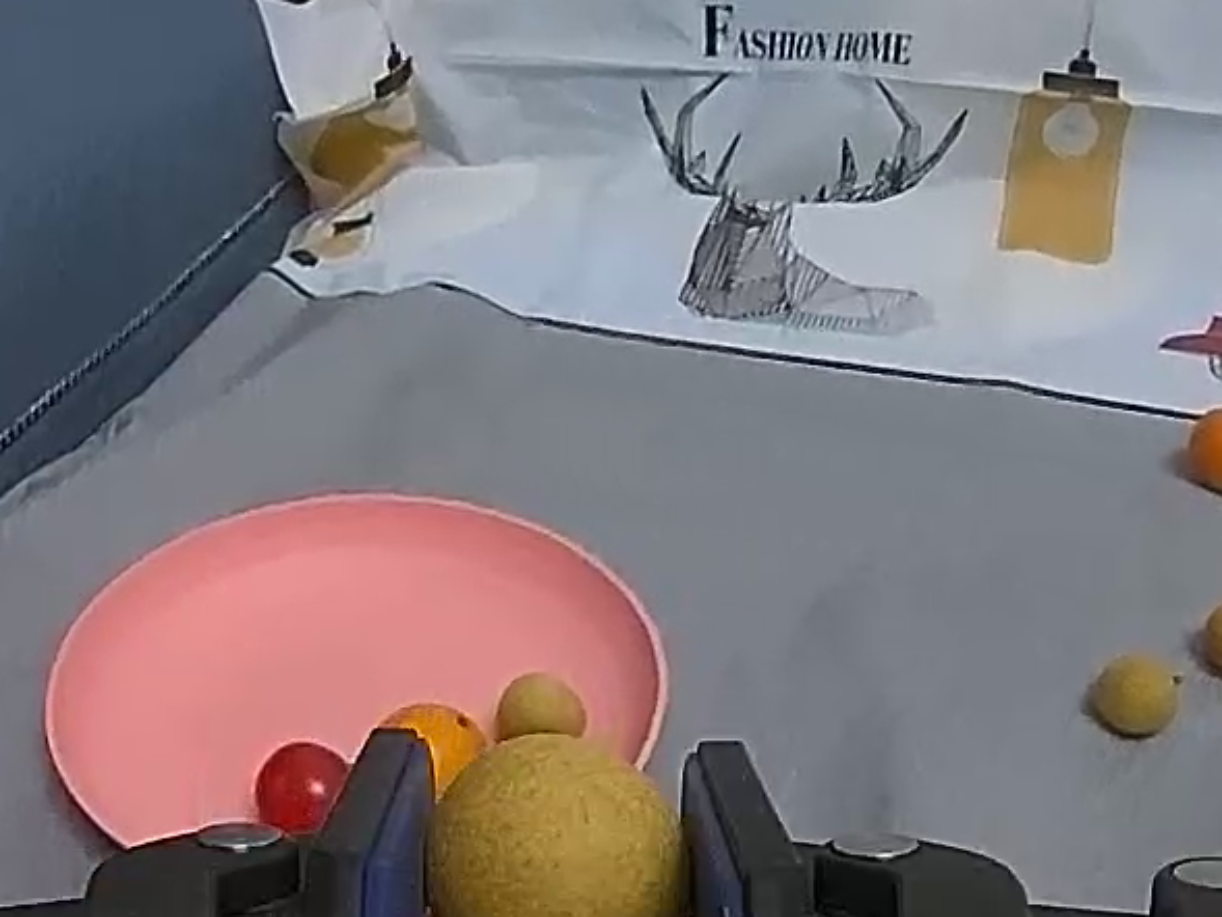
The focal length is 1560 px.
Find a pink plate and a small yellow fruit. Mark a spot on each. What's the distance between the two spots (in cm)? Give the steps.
Pink plate: pixel (306, 617), depth ≈ 53.9 cm
Small yellow fruit: pixel (1135, 691), depth ≈ 48.4 cm
Difference across the image ≈ 28.0 cm
Depth difference = 53.9 - 48.4 = 5.5 cm
Distance = √(difference across the image² + depth difference²) = √(28.0² + 5.5²) = 28.5 cm
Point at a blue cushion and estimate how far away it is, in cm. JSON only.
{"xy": [52, 158], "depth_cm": 63.0}
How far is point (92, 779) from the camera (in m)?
0.457
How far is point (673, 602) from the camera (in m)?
0.560
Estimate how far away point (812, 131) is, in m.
0.806
